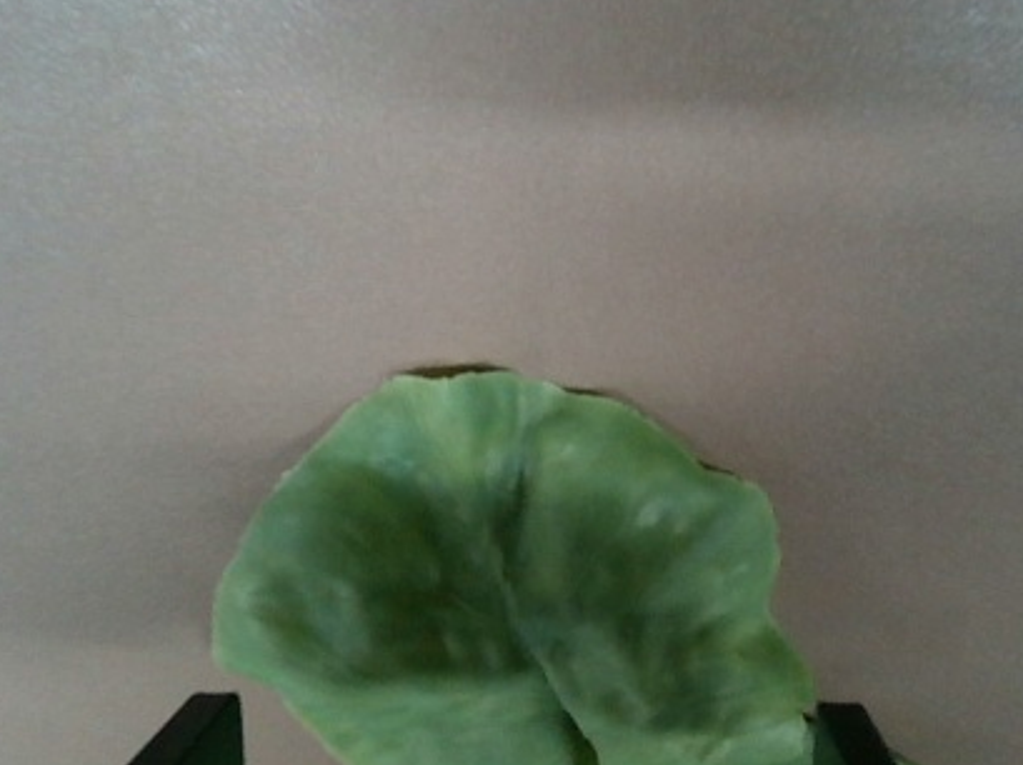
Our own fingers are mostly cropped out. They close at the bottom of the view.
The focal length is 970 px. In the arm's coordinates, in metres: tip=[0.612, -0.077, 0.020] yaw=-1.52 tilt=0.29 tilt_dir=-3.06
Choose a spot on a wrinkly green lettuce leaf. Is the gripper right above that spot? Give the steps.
Wrinkly green lettuce leaf: pixel (496, 591)
Where the gripper would land: (532, 706)
Gap right in the picture ≈ -0.005 m
Gap up in the picture ≈ 0.025 m
Picture right, in the arm's axes = (cos(yaw), sin(yaw)) = (cos(-1.52), sin(-1.52)) = (0.051, -0.999)
Picture up, in the arm's axes = (-sin(yaw), cos(yaw)) = (0.999, 0.051)
Move = gap right × picture right + gap up × picture up = -0.005 × (0.051, -0.999) + 0.025 × (0.999, 0.051) = (0.025, 0.006) m
Goal = tip + move = (0.612, -0.077) + (0.025, 0.006) = (0.637, -0.071) m
Distance to move = √(0.025² + 0.006²) = 0.026 m
Lined up (within 0.02 m)? 0.026 ≥ 0.02, so no
